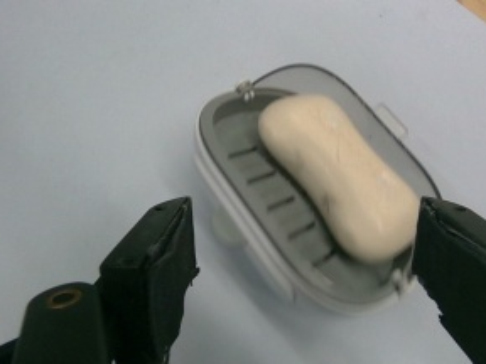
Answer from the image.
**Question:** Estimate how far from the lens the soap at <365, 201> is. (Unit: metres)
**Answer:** Its depth is about 0.173 metres.

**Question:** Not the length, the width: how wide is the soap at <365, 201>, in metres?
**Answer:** It measures about 0.040 metres.

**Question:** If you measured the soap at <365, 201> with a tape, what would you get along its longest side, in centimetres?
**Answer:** It's 9.5 centimetres long.

